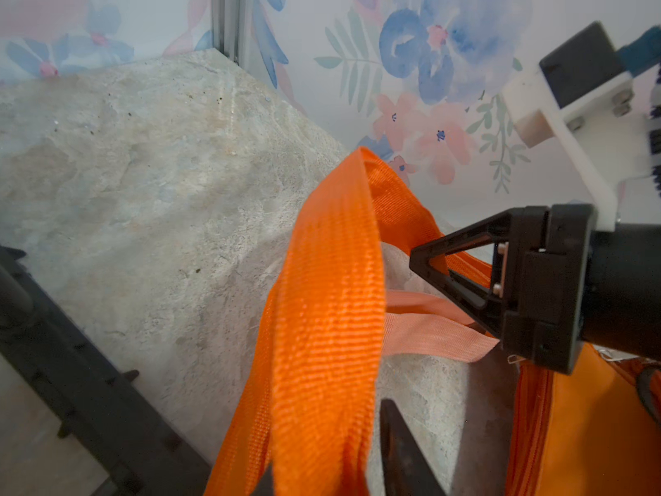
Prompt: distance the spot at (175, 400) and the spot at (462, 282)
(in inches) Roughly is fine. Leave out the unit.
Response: 7

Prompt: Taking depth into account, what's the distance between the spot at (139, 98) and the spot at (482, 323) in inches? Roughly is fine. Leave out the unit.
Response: 14

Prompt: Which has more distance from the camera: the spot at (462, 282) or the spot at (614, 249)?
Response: spot at (462, 282)

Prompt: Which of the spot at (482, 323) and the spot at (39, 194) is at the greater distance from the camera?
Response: spot at (39, 194)

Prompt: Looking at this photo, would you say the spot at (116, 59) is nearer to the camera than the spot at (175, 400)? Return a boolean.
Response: False

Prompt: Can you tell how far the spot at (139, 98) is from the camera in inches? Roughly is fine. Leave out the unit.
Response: 12

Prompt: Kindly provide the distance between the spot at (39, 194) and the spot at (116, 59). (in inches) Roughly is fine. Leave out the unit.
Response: 8

